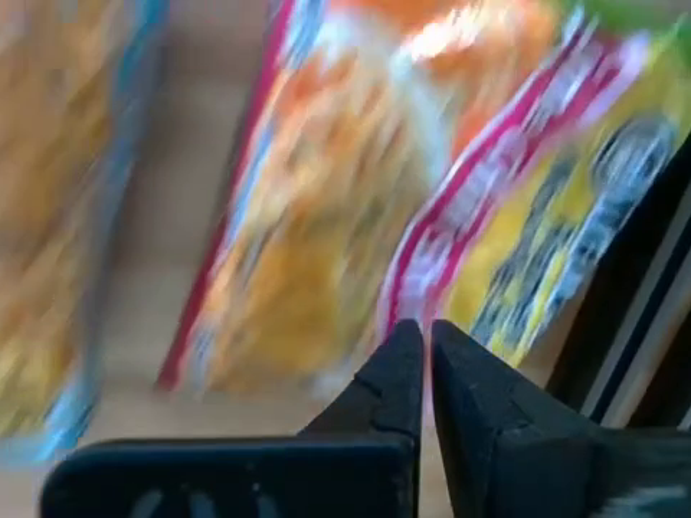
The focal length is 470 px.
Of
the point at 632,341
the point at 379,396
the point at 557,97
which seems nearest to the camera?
the point at 379,396

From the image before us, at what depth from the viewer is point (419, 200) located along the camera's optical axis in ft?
0.333

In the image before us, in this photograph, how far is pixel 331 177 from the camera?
96mm

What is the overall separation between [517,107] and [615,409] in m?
0.140

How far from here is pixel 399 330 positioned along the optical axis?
0.315 feet

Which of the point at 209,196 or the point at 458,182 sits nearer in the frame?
the point at 458,182

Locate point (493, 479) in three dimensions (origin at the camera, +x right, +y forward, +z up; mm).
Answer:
(19, 59, -29)

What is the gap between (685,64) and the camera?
0.335 feet

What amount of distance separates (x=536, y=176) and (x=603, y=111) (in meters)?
0.021

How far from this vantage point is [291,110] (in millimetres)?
90

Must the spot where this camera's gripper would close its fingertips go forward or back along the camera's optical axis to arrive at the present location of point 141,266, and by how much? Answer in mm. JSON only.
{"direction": "forward", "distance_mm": 29}

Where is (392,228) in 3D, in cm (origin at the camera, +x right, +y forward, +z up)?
(1.1, 10.3, 0.7)

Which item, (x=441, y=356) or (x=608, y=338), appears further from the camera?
(x=608, y=338)

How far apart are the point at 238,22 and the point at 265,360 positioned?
0.264 ft

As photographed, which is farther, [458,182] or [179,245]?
[179,245]

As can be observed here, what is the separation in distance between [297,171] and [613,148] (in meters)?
0.077

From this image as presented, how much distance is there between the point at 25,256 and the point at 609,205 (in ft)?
0.439

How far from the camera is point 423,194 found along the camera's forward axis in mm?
101

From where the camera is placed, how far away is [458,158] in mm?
99

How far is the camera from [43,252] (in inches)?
3.78

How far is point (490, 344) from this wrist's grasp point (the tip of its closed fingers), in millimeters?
28

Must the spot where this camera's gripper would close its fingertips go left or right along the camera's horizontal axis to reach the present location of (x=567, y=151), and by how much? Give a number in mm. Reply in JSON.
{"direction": "right", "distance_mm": 33}

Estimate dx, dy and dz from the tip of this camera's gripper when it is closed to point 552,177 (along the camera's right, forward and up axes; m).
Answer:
(0.029, 0.000, 0.038)

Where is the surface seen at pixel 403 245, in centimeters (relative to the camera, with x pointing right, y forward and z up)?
(1.3, 10.6, 0.3)

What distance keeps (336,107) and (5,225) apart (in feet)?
0.213

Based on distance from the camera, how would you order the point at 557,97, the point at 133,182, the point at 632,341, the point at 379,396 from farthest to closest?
1. the point at 632,341
2. the point at 133,182
3. the point at 557,97
4. the point at 379,396

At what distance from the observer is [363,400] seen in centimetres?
6.7
